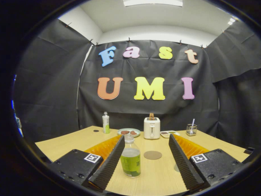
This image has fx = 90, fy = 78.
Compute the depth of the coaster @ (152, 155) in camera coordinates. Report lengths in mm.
Close to 346 millimeters.
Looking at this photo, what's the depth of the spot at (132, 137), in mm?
The spot at (132, 137) sits about 210 millimeters away.
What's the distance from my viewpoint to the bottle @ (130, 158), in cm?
18.2 centimeters.
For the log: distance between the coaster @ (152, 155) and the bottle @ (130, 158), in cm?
Straight line: 23.9 centimeters.
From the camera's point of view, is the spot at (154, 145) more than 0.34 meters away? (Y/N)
Y
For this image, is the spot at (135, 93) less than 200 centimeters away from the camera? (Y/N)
Y
